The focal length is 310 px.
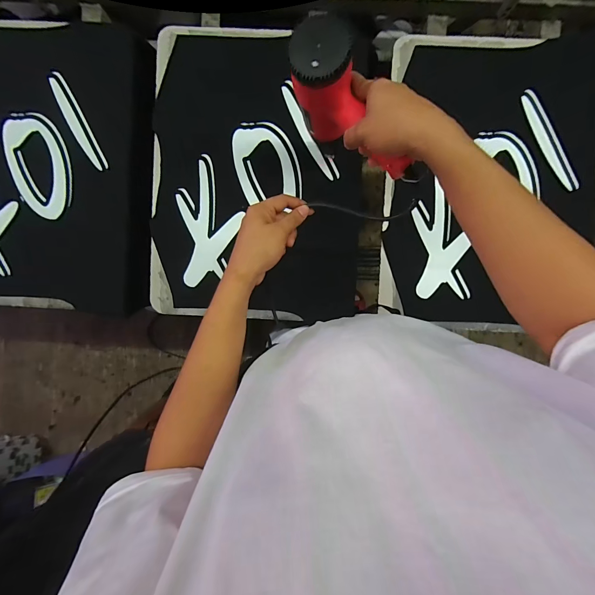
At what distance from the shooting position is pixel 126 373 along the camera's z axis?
1.412 metres

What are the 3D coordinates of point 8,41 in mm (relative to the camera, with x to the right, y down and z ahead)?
(-562, -497, 593)

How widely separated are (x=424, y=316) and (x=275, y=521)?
502mm

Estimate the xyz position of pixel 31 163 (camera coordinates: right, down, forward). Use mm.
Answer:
(-523, -263, 601)

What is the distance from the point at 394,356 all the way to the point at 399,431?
7.9 centimetres

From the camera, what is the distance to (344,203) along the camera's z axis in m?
0.610

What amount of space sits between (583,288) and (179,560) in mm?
360

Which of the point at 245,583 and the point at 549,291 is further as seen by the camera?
the point at 549,291

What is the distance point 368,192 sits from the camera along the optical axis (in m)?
0.598

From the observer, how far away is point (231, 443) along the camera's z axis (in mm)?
253

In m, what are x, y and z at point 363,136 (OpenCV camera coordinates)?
(0.072, -0.175, 0.332)

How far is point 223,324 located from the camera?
1.165 feet

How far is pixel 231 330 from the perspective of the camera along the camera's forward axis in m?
0.361

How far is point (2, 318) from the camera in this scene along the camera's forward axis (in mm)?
1350

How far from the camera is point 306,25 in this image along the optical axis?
0.327 meters

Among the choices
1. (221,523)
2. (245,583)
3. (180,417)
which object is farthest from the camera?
(180,417)

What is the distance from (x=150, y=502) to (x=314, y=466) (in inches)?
6.03

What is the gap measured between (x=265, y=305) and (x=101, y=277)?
0.338 m

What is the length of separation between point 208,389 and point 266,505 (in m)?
0.178

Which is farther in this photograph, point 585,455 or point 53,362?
point 53,362

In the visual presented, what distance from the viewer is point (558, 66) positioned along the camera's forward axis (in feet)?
1.831

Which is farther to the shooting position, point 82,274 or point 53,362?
point 53,362

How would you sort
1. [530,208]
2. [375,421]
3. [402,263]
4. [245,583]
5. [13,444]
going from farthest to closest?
[13,444]
[402,263]
[530,208]
[375,421]
[245,583]
